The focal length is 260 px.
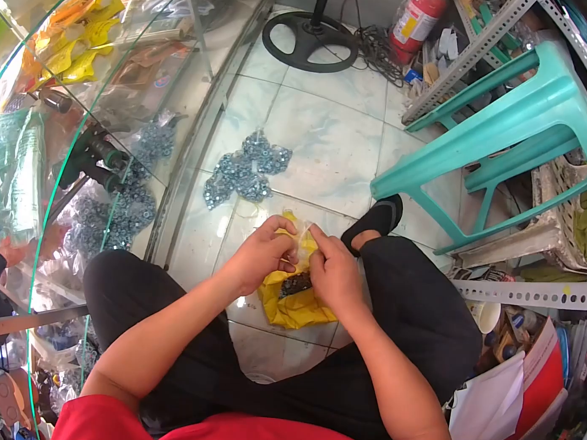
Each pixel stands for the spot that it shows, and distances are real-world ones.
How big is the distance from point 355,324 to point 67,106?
0.535m

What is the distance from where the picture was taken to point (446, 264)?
834 millimetres

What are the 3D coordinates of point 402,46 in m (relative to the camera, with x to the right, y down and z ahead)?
(0.500, -0.761, 0.878)

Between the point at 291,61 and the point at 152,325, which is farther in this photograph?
the point at 291,61

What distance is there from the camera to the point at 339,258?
1.220 ft

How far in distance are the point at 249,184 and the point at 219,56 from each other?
43.2cm

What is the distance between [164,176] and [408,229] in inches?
30.02

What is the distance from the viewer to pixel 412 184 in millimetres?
660

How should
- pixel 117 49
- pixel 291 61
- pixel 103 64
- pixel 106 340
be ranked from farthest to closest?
1. pixel 291 61
2. pixel 117 49
3. pixel 106 340
4. pixel 103 64

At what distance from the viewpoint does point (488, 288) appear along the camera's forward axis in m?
0.372

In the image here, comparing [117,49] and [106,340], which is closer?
[106,340]

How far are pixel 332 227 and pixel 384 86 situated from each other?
0.656 meters

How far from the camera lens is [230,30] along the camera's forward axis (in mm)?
716

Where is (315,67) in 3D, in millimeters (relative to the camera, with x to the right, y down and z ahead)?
(97, -589, 876)

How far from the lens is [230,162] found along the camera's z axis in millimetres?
734

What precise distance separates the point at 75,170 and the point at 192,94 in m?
0.404

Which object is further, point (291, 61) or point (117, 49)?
point (291, 61)

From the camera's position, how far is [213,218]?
0.741 metres

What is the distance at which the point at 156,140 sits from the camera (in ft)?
1.837

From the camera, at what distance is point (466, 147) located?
466 millimetres

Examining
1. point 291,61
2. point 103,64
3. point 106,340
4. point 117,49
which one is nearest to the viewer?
point 103,64

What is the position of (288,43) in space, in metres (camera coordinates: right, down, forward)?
(-0.002, -0.742, 0.900)

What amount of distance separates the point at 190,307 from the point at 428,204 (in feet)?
2.167
